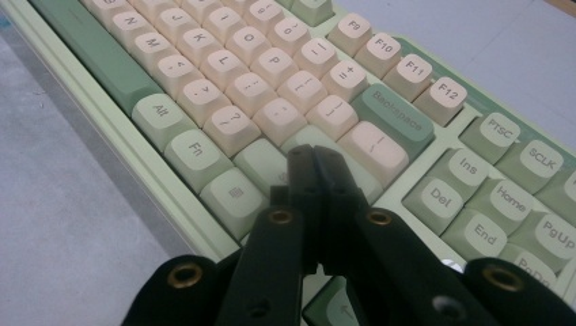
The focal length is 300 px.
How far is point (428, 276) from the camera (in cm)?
5.5
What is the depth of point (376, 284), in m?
0.062
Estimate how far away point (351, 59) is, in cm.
14.9
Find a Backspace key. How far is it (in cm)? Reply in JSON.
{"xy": [393, 116], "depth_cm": 12.7}
